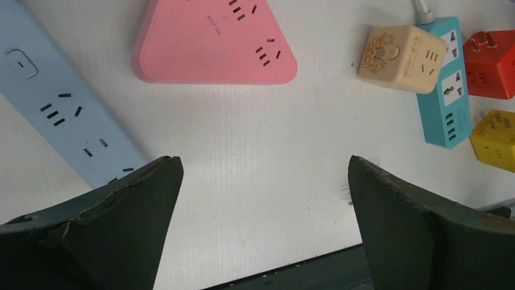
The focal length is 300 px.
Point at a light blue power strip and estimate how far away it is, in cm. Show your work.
Location: (12, 51)
Opposite edges: (26, 117), (74, 71)
Size in the image = sqrt((74 - 26)^2 + (117 - 71)^2) = 66 px
Real size ≈ 4.4 cm
Distance = focal length * real size / size in the image = 300 * 4.4 / 66 = 20.0 cm
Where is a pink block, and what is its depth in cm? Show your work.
Location: (210, 41)
Opposite edges: (144, 20), (275, 20)
Size in the image = 275 - 144 = 131 px
Real size ≈ 10.3 cm
Distance = focal length * real size / size in the image = 300 * 10.3 / 131 = 23.6 cm
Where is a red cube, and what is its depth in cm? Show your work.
Location: (500, 58)
Opposite edges: (498, 31), (503, 98)
Size in the image = sqrt((503 - 498)^2 + (98 - 31)^2) = 67 px
Real size ≈ 7.9 cm
Distance = focal length * real size / size in the image = 300 * 7.9 / 67 = 35.4 cm
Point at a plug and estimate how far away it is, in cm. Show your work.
Location: (403, 51)
Opposite edges: (365, 46), (440, 69)
Size in the image = sqrt((440 - 365)^2 + (69 - 46)^2) = 78 px
Real size ≈ 7.8 cm
Distance = focal length * real size / size in the image = 300 * 7.8 / 78 = 30.0 cm
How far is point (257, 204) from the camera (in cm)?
32.4
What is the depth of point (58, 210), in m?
0.08
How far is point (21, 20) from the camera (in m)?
0.19
